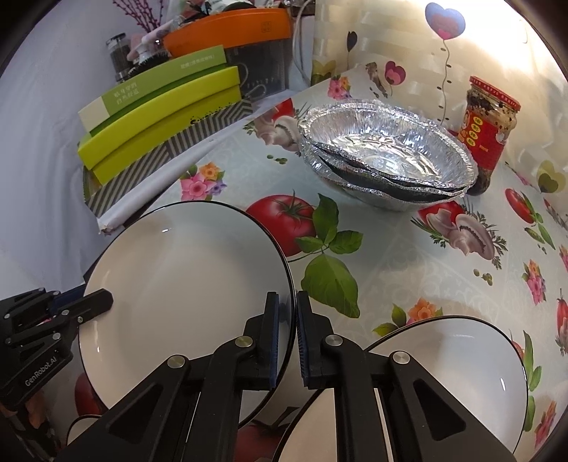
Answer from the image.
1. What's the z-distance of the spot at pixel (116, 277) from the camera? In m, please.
It's about 0.148 metres away.
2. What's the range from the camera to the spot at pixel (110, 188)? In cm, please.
It's 23.1 centimetres away.
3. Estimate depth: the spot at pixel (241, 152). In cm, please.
23.9 centimetres from the camera.
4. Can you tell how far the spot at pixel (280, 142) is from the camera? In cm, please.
I'd estimate 25.1 centimetres.
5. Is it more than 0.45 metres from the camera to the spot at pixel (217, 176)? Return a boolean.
false
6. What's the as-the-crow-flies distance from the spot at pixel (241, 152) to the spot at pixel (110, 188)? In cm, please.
19.8 centimetres
